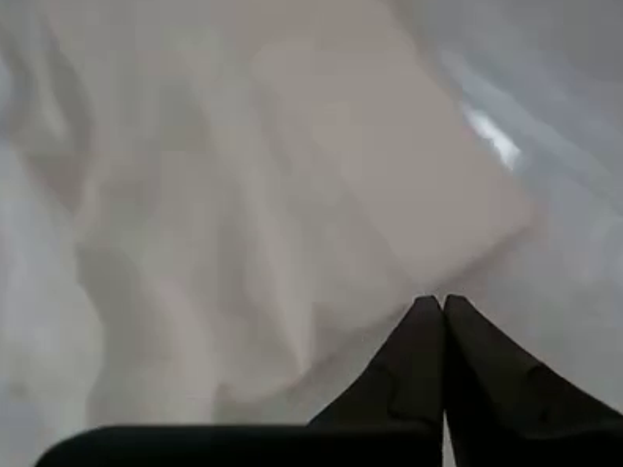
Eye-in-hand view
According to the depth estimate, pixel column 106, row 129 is 188 mm from the camera.
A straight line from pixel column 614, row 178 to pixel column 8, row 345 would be 211 mm long.
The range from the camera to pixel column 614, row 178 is 136 mm.
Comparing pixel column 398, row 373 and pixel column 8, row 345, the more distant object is pixel column 8, row 345.
